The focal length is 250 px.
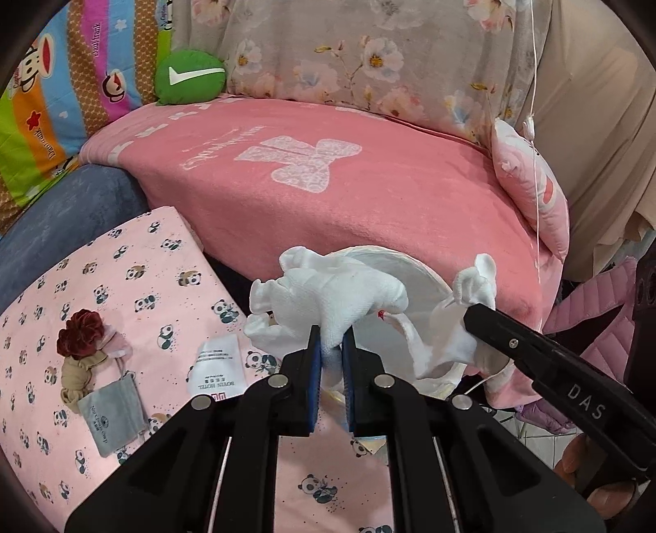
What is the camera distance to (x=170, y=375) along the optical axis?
0.215m

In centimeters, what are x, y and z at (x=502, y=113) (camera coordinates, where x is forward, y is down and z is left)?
(60.7, -54.0, -58.8)

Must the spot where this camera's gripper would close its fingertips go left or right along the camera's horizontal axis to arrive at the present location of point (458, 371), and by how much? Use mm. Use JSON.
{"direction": "right", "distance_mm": 86}

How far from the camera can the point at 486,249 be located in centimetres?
39.0

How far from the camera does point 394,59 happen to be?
622 millimetres

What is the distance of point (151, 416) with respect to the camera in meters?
0.178

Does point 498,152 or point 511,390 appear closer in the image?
point 511,390

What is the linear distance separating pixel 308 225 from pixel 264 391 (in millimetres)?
347

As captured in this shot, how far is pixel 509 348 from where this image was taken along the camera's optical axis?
0.345 ft

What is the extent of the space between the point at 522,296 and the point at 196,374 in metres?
0.486

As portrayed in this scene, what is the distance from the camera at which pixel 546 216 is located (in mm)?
488

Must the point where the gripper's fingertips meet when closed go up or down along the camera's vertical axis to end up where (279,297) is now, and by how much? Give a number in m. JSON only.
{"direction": "up", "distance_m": 0.020}

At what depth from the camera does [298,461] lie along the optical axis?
0.186m

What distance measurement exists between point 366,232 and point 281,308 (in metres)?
0.273

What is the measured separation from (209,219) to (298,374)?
0.481m

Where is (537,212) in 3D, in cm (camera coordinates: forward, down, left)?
(40.0, -12.0, -43.5)

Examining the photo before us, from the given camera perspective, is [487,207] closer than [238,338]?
No

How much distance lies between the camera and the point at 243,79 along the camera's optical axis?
825mm

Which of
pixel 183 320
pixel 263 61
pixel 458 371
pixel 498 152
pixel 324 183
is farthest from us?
pixel 263 61

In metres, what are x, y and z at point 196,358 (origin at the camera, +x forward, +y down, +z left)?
(0.238, 0.099, 0.153)

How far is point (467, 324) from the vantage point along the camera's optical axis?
13.1 centimetres

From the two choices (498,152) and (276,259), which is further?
(498,152)

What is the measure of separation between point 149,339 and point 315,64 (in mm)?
995

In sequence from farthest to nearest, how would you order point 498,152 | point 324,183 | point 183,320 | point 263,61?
point 263,61
point 498,152
point 324,183
point 183,320

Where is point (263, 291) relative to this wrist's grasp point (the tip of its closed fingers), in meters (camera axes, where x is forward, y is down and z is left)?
(0.005, -0.022, 0.038)

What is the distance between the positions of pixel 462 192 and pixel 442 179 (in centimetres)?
5.7

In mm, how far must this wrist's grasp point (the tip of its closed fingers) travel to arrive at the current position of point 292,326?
23
